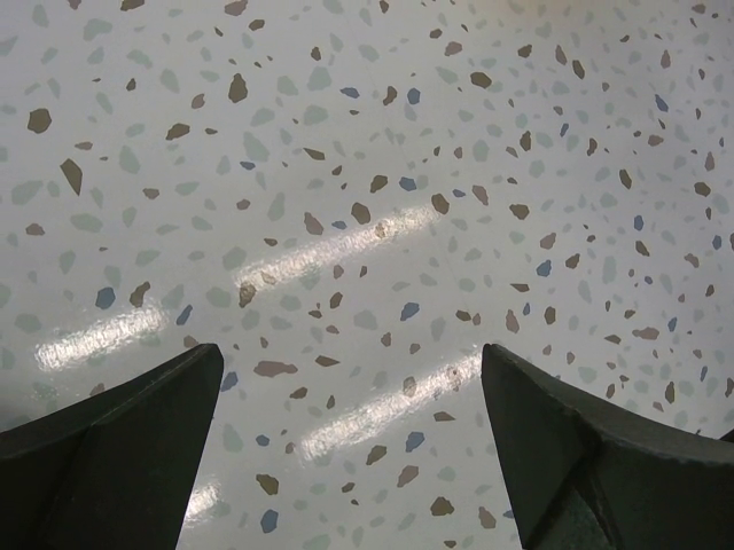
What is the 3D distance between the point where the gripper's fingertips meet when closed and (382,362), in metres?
0.21

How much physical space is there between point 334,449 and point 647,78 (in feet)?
1.58

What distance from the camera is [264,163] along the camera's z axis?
1.149 feet

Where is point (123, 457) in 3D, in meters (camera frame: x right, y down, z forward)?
(-0.050, 0.036, 0.088)

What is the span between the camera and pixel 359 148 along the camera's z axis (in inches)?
14.65

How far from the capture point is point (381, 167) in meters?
0.38

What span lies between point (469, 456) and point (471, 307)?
122 mm

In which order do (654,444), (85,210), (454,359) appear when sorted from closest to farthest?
(654,444)
(85,210)
(454,359)

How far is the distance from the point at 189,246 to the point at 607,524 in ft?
1.04

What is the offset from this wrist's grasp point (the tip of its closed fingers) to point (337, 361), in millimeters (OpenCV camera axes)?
(-20, 39, 197)

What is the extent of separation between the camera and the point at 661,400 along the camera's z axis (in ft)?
1.37

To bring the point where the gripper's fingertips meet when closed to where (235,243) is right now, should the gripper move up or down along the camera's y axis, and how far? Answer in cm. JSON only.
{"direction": "up", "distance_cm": 5.1}

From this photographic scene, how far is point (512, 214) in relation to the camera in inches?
15.80

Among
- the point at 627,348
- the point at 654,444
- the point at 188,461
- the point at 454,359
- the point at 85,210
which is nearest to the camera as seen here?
the point at 654,444

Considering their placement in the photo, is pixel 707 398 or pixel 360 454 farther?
pixel 707 398

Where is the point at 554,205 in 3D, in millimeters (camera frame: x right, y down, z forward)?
(168, -68, 414)

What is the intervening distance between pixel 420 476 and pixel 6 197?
1.180 feet

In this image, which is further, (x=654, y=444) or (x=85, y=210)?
(x=85, y=210)

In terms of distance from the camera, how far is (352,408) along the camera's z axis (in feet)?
1.12

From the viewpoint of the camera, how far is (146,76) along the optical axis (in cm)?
33.6

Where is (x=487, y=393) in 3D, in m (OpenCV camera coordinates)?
(0.036, 0.036, 0.140)

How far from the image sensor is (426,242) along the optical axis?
14.83 inches

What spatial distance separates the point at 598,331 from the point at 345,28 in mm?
352

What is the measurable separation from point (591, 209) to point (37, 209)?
0.46 metres

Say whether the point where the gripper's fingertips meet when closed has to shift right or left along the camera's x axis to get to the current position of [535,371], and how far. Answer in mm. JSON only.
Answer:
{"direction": "right", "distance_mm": 49}

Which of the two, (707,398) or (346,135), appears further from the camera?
(707,398)

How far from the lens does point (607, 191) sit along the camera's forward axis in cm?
43.2
